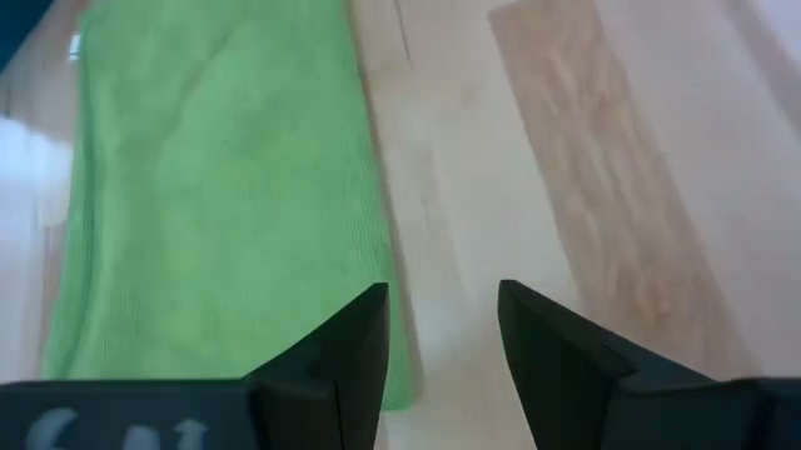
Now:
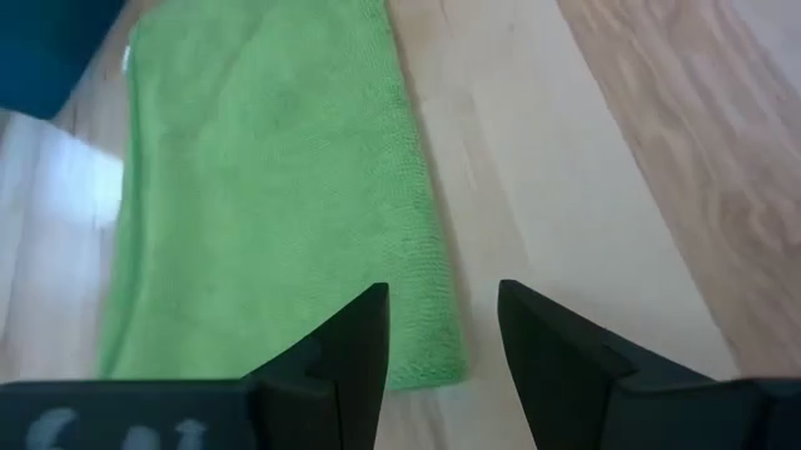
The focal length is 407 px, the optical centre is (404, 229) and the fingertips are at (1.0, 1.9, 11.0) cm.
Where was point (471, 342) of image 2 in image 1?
[417, 375]
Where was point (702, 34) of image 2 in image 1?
[618, 130]
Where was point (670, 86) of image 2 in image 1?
[590, 171]
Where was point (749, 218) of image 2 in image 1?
[635, 291]
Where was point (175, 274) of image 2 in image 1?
[134, 286]
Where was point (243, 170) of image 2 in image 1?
[207, 191]
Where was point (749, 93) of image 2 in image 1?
[646, 186]
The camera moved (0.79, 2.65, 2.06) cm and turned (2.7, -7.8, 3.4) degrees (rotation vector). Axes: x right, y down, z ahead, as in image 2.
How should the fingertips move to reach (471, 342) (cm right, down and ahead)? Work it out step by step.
Match in image 1: (417, 375)
Lens distortion: small
Without the rotation = (417, 375) rotated by (-2.7, 7.8, -3.4) degrees = (483, 397)
Parallax in y = 397 - 342 = 55 px
Pixels from centre = 397 - 229 = 168 px
Depth = (focal length · move down - pixels from centre · move ahead) / parallax = (407 · 2.65 - 168 · 2.06) / 55 = (1078.55 - 346.08) / 55 = 732.47 / 55 = 13.3 cm
Right of the camera = (x - centre x) · depth / focal length = (471 - 404) · 13.3 / 407 = 2.2 cm
Down from the camera = (y - centre y) · depth / focal length = (342 - 229) · 13.3 / 407 = 3.7 cm
From the fingertips = (right, down, depth) - fingertips = (2.2, 3.7, 13.3) - (1.0, 1.9, 11.0) = (1.2, 1.8, 2.3) cm
Between the fingers? no
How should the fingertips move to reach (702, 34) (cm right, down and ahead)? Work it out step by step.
Match in image 1: (618, 130)
Lens distortion: small
Without the rotation = (618, 130) rotated by (-2.7, 7.8, -3.4) degrees = (685, 127)
Parallax in y = 127 - 34 = 93 px
Pixels from centre = 127 - 229 = -102 px
Depth = (focal length · move down - pixels from centre · move ahead) / parallax = (407 · 2.65 - (-102) · 2.06) / 93 = (1078.55 - (-210.12)) / 93 = 1288.67 / 93 = 13.9 cm
Right of the camera ≈ 10.3 cm
Down from the camera ≈ -6.8 cm
From the fingertips = (right, down, depth) - fingertips = (10.3, -6.8, 13.9) - (1.0, 1.9, 11.0) = (9.3, -8.7, 2.9) cm
Between the fingers? no
